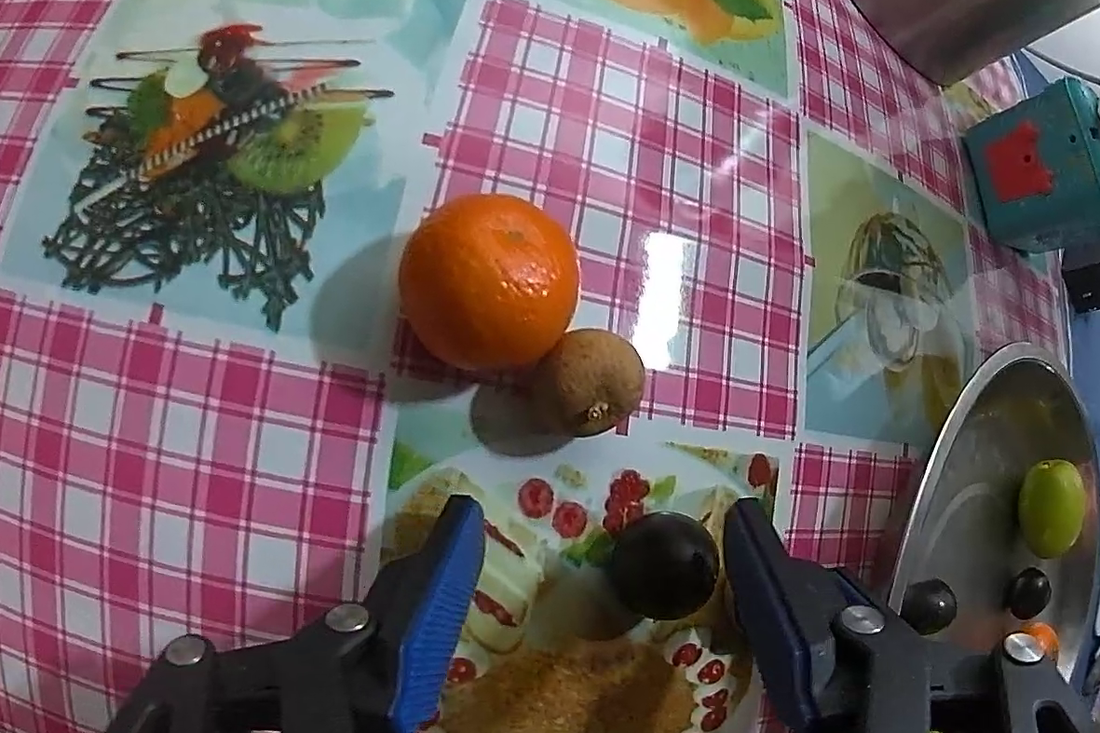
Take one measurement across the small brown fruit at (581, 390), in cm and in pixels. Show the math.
Real size ≈ 2.4 cm
Edges: (551, 421), (629, 343)
Apparent size = sqrt((629 - 551)^2 + (421 - 343)^2) = 110 px
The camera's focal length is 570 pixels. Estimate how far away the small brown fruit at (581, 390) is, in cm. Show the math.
Depth = focal length * real size / apparent size = 570 * 2.4 / 110 = 12.4 cm
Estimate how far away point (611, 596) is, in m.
0.142
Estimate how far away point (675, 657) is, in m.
0.146
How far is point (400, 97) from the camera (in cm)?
13.6
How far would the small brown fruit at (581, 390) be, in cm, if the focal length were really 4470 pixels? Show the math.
Depth = focal length * real size / apparent size = 4470 * 2.4 / 110 = 97.5 cm
